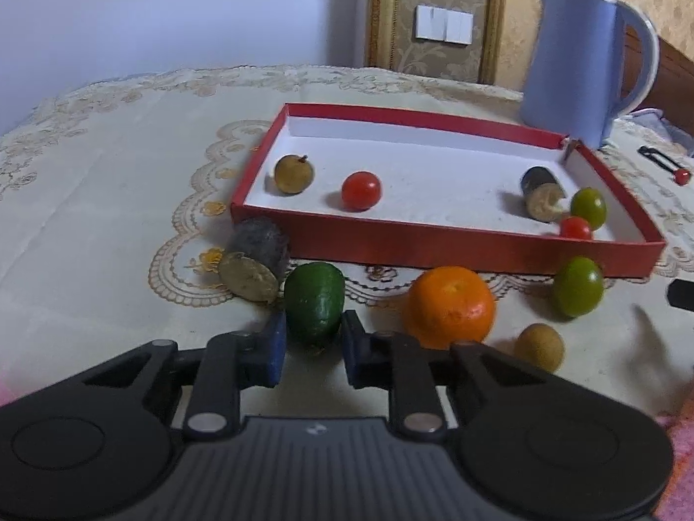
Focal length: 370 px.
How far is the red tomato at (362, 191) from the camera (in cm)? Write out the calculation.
True size ≈ 2.7 cm
Edges: (340, 191), (382, 191)
Size in the image = 382 − 340 = 42 px
Depth = focal length × true size / size in the image = 370 × 2.7 / 42 = 23.8 cm
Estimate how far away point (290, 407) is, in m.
0.135
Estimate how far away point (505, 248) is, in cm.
18.7
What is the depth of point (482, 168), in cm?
31.0
